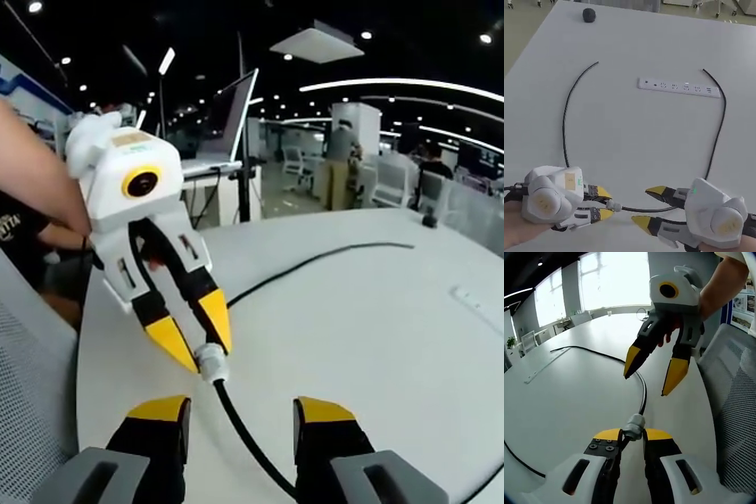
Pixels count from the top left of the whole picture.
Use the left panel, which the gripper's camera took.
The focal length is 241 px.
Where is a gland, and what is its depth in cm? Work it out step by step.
Pixel: (212, 365)
Opposite edges: (199, 368), (226, 358)
Span in pixels = √((226 − 199)² + (368 − 358)²) = 29 px
Actual span ≈ 2.1 cm
Depth = focal length × actual span ÷ span in pixels = 241 × 2.1 ÷ 29 = 17.5 cm
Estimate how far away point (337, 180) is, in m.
2.912
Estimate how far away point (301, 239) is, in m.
0.490
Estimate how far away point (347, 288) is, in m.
0.337
